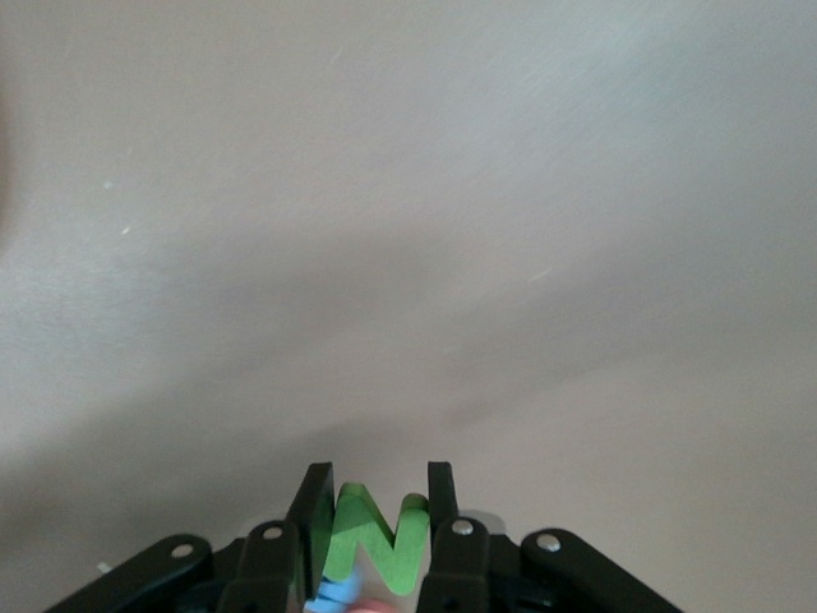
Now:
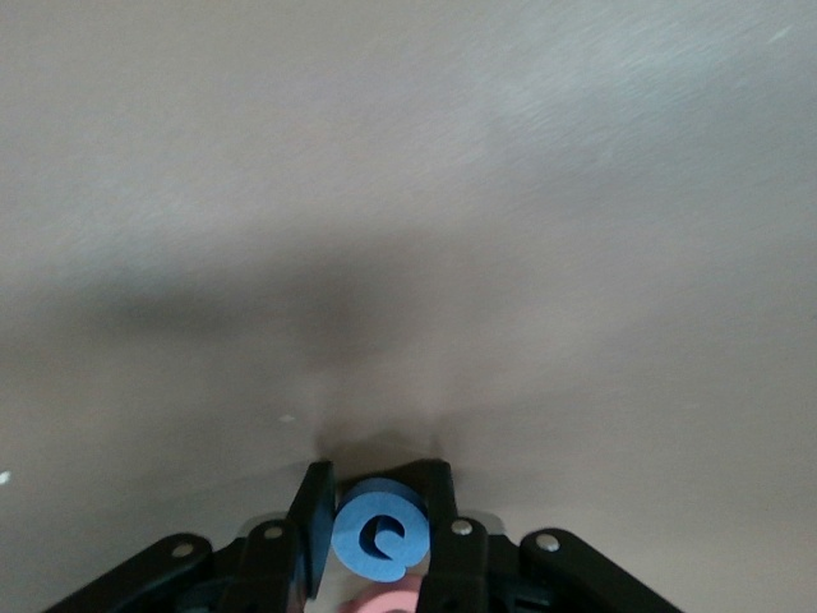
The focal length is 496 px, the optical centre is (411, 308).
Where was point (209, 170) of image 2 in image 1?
[222, 375]
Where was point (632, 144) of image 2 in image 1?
[474, 335]
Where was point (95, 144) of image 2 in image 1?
[150, 368]
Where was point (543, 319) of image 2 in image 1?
[436, 439]
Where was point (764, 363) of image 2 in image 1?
[576, 448]
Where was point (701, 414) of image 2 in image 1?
[543, 482]
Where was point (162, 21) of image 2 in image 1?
[185, 296]
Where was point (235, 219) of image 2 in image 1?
[241, 401]
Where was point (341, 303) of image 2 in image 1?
[312, 442]
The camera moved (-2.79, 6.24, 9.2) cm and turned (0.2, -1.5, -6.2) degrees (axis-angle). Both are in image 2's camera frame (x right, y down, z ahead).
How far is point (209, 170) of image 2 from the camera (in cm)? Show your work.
Same point in image 1: (222, 375)
Lens distortion: small
With the camera's turn undone = (222, 375) rotated by (-0.2, 1.5, 6.2) degrees = (230, 356)
Parallax in y = 356 - 170 = 186 px
Pixels from centre = 356 - 308 = 48 px
Depth = (focal length * move down - pixels from centre * move ahead) / parallax = (496 * 6.24 - 48 * 9.2) / 186 = (3095.04 - 441.6) / 186 = 2653.44 / 186 = 14.3 cm
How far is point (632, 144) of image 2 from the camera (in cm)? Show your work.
Same point in image 1: (474, 335)
Lens distortion: small
With the camera's turn undone = (474, 335) rotated by (-0.2, 1.5, 6.2) degrees = (484, 344)
Parallax in y = 344 - 144 = 200 px
Pixels from centre = 344 - 308 = 36 px
Depth = (focal length * move down - pixels from centre * move ahead) / parallax = (496 * 6.24 - 36 * 9.2) / 200 = (3095.04 - 331.2) / 200 = 2763.84 / 200 = 13.8 cm
